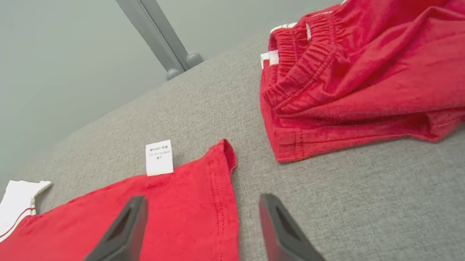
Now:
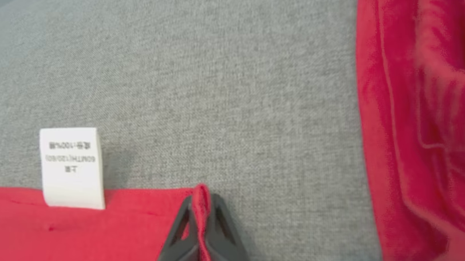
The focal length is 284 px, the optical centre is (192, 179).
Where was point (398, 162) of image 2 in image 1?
[272, 124]
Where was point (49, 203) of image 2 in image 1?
[149, 175]
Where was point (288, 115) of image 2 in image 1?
[239, 125]
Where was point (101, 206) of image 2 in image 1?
[172, 171]
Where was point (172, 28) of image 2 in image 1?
[190, 110]
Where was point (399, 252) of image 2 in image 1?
[276, 148]
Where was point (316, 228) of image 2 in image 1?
[252, 154]
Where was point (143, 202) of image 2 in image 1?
[187, 168]
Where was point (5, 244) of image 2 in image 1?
[122, 204]
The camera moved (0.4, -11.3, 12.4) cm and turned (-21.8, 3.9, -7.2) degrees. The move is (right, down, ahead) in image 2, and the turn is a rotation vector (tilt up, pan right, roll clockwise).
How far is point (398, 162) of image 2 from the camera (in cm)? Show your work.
Match in image 1: (272, 124)
Lens distortion: small
Without the rotation = (272, 124) rotated by (21.8, -3.9, 7.2) degrees = (277, 11)
Parallax in y = 11 − 162 = -151 px
Pixels from centre = 11 − 179 = -168 px
Depth = (focal length × move down − pixels from centre × move ahead) ÷ parallax = (284 × (-11.3) − (-168) × 12.4) ÷ (-151) = (-3209.2 − (-2083.2)) ÷ (-151) = -1126 ÷ (-151) = 7.5 cm
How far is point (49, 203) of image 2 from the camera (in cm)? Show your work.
Match in image 1: (149, 175)
Lens distortion: small
Without the rotation = (149, 175) rotated by (21.8, -3.9, 7.2) degrees = (132, 53)
Parallax in y = 53 − 203 = -150 px
Pixels from centre = 53 − 179 = -126 px
Depth = (focal length × move down − pixels from centre × move ahead) ÷ parallax = (284 × (-11.3) − (-126) × 12.4) ÷ (-150) = (-3209.2 − (-1562.4)) ÷ (-150) = -1646.8 ÷ (-150) = 11.0 cm
